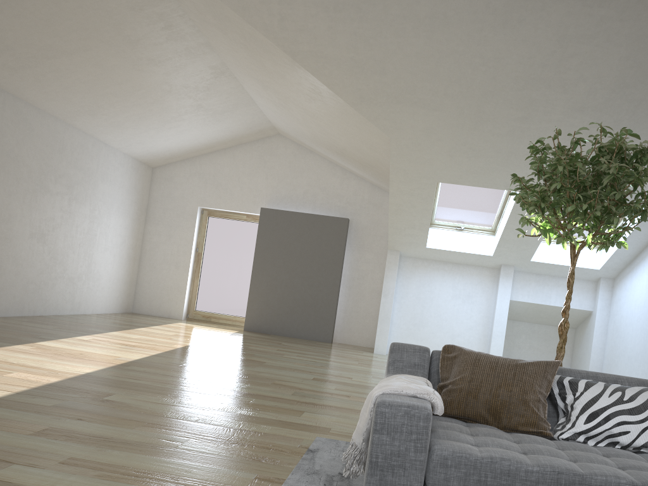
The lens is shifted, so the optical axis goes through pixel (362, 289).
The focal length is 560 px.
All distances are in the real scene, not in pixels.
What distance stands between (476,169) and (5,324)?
586 cm

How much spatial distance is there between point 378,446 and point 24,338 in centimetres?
517

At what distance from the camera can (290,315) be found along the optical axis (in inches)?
395

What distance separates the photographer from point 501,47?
511cm

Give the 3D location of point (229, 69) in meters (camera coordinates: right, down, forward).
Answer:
(-1.80, -2.97, 7.59)

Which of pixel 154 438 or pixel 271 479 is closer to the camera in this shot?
pixel 271 479

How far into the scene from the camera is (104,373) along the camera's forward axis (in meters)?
4.52

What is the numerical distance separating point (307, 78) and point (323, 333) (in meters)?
5.00

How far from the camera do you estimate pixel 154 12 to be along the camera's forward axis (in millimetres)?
5962

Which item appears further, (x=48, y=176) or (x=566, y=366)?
(x=566, y=366)

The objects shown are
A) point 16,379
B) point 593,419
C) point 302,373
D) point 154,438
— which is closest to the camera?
point 593,419

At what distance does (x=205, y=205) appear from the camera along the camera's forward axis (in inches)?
415

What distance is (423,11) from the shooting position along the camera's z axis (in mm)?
4884

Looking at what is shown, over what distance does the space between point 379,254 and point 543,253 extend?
2.92 m

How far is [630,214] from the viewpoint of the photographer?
3.16 metres

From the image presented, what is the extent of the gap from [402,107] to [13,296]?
18.4 ft

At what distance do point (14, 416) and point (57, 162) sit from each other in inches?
236

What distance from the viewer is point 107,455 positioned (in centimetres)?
260

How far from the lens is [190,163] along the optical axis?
34.8 feet

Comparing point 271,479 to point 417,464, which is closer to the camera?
point 417,464

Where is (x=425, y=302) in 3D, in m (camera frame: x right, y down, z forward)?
(1.04, 0.22, 9.31)

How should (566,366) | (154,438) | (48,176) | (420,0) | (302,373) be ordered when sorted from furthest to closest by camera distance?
(566,366) → (48,176) → (302,373) → (420,0) → (154,438)

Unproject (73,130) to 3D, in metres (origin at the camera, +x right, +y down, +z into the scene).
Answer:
(-4.21, -2.32, 8.15)
